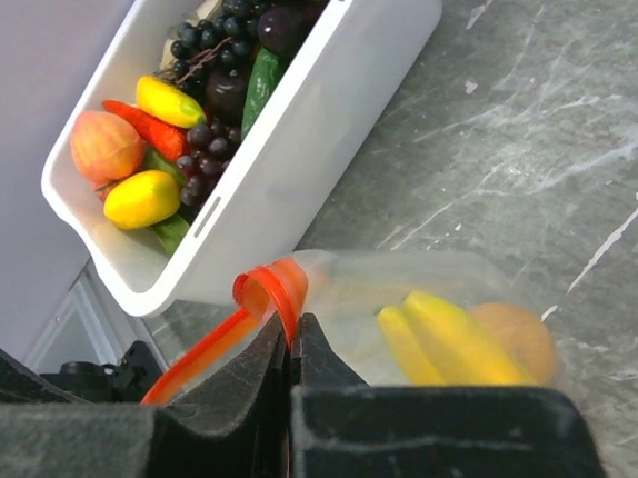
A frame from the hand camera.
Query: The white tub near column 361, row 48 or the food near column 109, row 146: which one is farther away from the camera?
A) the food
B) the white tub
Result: A) the food
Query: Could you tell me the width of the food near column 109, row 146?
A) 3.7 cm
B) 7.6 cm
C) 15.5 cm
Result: B) 7.6 cm
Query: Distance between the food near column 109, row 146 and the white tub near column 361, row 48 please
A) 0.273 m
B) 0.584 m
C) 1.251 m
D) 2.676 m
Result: A) 0.273 m
